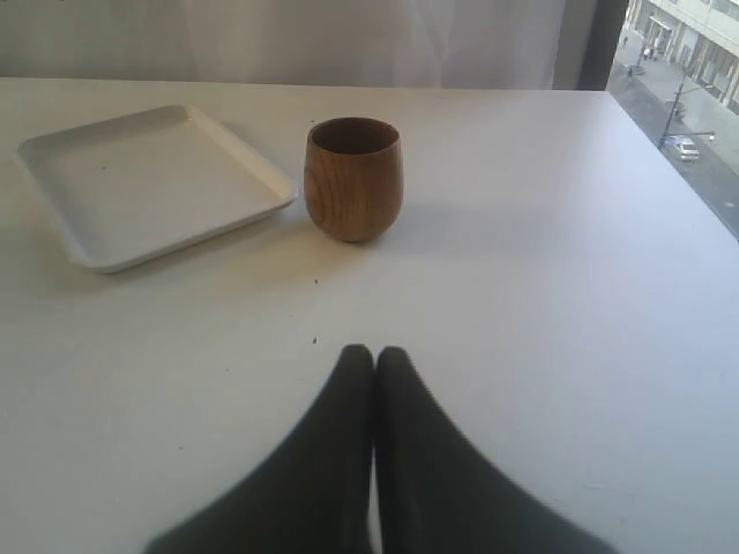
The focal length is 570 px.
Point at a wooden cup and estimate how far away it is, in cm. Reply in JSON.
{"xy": [353, 180], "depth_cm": 42.3}
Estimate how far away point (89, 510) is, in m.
0.276
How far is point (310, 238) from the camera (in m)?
0.471
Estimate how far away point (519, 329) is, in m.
0.387
